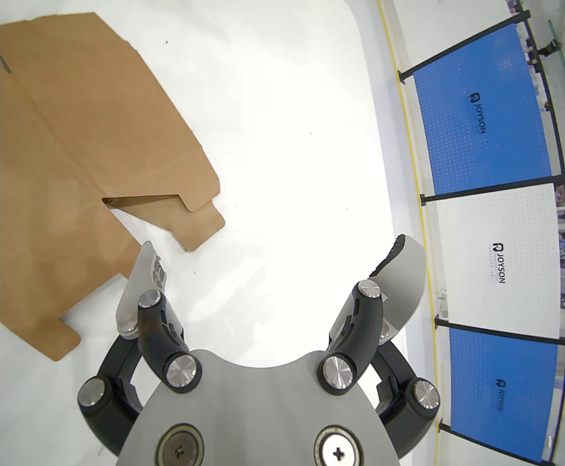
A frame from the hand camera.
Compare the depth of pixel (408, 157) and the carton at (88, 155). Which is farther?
pixel (408, 157)
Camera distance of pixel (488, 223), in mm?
~1856 mm
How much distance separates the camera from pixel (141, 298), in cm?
~8.7 cm
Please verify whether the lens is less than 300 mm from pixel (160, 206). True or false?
true
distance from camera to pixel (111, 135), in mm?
~152 mm
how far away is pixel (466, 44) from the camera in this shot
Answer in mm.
~1743 mm
